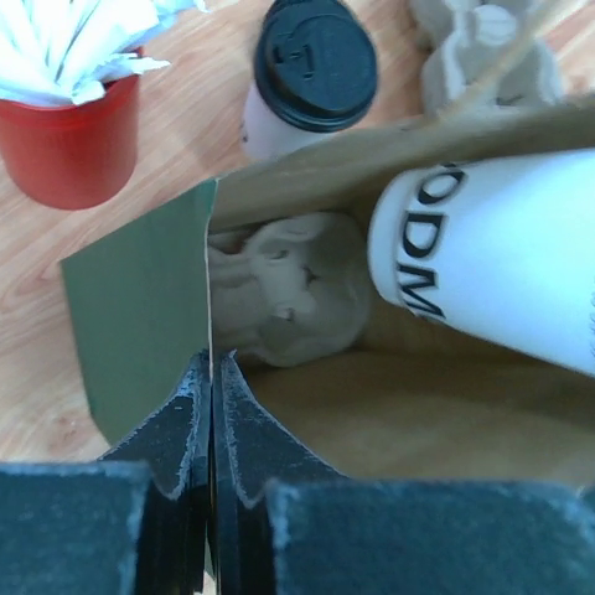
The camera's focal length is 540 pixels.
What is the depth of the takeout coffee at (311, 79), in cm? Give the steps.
True size ≈ 8.2 cm
Edge pixels: (253, 79), (376, 79)
Size in the image = 376 − 253 = 123 px
Depth = focal length × true size ÷ size in the image = 540 × 8.2 ÷ 123 = 36.0 cm
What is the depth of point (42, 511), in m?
0.032
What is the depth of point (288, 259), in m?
0.299
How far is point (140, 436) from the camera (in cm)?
8.9
